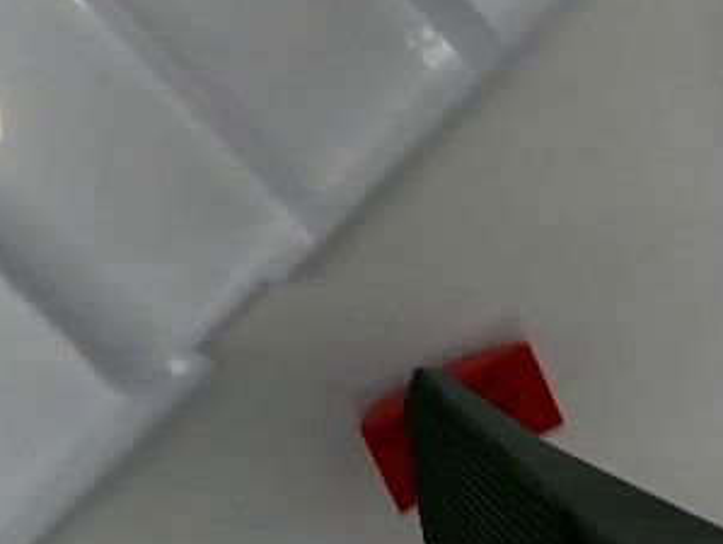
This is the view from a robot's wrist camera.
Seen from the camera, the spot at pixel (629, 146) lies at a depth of 35.7 cm.
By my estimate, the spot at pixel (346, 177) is 32.5 cm from the camera.
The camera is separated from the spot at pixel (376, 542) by 33.9 cm.
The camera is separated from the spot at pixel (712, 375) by 37.2 cm.
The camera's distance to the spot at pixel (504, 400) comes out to 32.6 cm.
